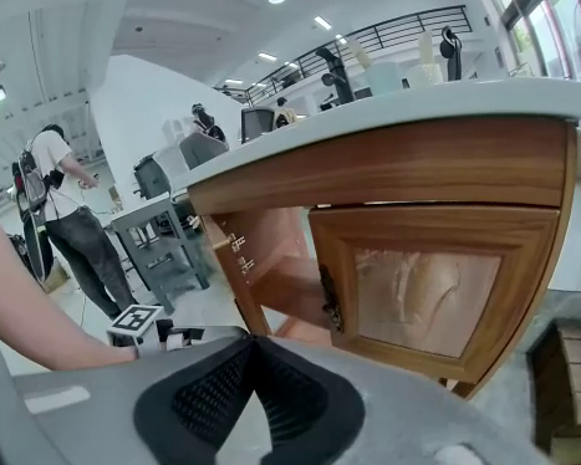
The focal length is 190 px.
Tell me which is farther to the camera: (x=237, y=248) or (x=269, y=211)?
(x=269, y=211)

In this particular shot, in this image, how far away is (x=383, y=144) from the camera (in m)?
0.16

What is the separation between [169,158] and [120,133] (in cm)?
173.2

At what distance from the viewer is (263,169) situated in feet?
0.80

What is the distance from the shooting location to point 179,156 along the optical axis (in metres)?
1.37

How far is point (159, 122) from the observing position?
8.653ft

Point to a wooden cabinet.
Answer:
(442,169)

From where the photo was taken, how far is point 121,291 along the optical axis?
35.26 inches

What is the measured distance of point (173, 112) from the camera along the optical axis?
9.392ft

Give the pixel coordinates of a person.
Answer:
(67,231)

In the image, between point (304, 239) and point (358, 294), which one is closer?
point (358, 294)

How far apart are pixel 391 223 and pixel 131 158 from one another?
128.05 inches

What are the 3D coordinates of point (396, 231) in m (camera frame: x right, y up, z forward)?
(0.115, 0.002, 0.197)

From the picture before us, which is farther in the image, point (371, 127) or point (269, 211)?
point (269, 211)

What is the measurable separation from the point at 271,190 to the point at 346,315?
219 millimetres

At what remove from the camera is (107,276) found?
2.740ft

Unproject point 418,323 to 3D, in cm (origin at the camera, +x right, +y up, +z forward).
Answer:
(18.2, -12.1, 22.6)

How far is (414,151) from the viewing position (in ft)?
0.49

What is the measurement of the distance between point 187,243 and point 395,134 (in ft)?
4.16
